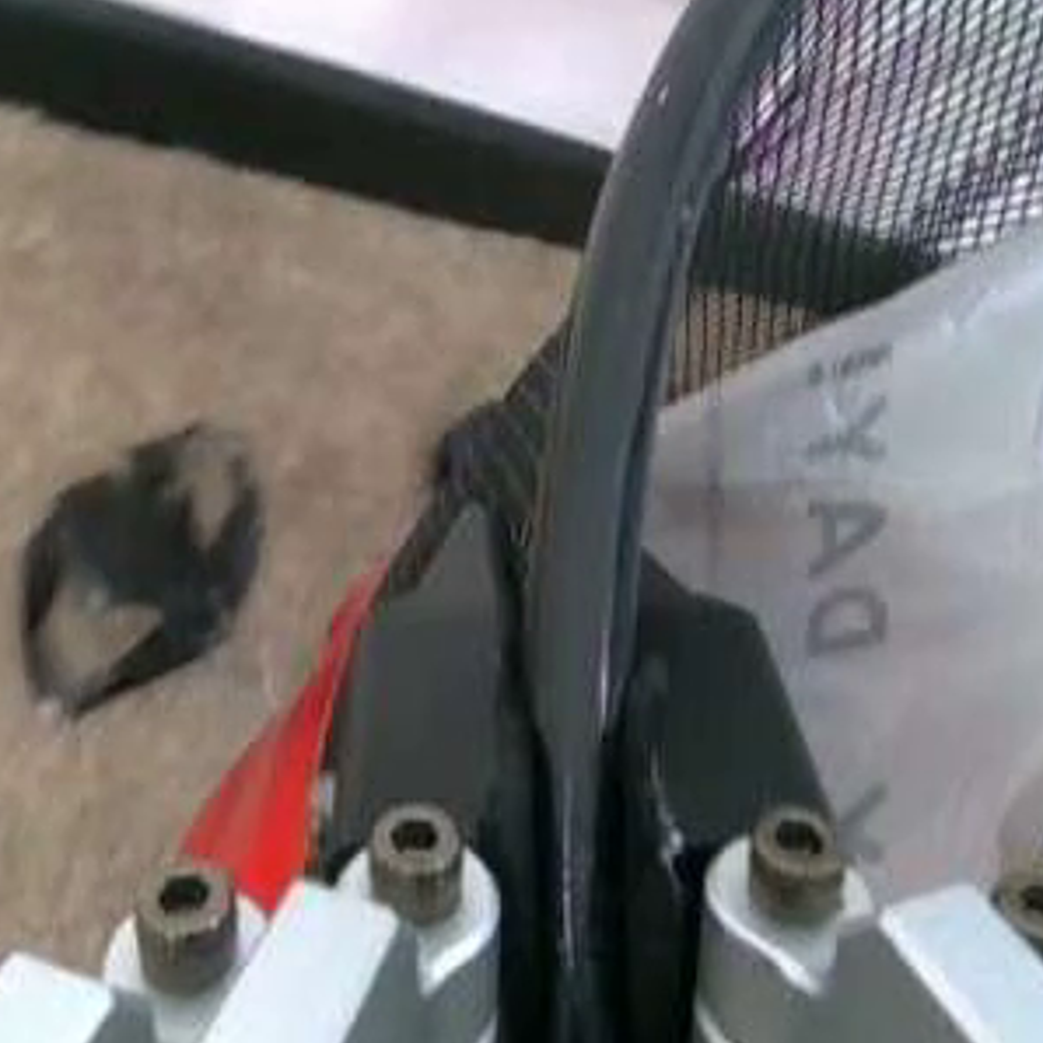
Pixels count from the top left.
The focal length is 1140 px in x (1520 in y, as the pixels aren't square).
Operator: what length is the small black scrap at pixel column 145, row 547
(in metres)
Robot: 0.090
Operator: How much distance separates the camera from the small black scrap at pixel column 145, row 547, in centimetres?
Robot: 39.9
